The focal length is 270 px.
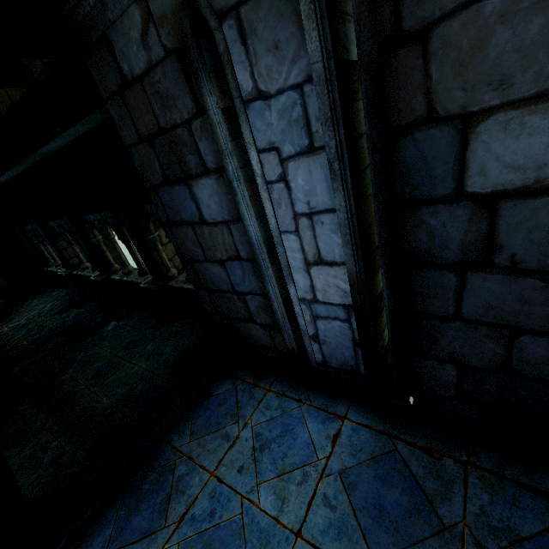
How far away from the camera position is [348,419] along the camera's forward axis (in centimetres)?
288

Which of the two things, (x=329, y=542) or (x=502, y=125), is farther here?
(x=329, y=542)

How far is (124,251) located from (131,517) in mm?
37123

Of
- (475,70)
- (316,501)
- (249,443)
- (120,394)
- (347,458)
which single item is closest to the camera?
(475,70)

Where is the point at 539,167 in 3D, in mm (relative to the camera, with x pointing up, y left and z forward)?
(535, -1327, 1376)

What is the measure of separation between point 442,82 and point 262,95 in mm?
1114

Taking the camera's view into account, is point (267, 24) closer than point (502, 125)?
No

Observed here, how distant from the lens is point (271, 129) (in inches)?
79.4

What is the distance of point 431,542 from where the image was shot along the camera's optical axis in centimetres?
196

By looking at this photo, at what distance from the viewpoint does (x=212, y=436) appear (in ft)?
10.3

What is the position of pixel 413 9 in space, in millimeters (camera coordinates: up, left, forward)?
(1278, -667, 1321)

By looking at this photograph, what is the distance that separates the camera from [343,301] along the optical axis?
8.30 feet

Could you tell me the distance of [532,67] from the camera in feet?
4.00

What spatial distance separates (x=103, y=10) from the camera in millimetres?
2207

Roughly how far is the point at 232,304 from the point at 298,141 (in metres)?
2.17

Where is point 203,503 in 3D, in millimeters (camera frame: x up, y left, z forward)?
(-2144, 664, 2574)

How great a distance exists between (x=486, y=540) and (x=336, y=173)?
2.74 metres

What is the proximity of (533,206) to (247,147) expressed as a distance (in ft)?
6.23

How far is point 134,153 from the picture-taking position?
2.98m

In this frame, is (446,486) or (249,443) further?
(249,443)

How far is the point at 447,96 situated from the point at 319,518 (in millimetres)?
3072

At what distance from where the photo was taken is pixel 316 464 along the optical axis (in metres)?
2.60

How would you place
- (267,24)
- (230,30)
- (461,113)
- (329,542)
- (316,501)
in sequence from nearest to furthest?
(461,113) < (267,24) < (230,30) < (329,542) < (316,501)
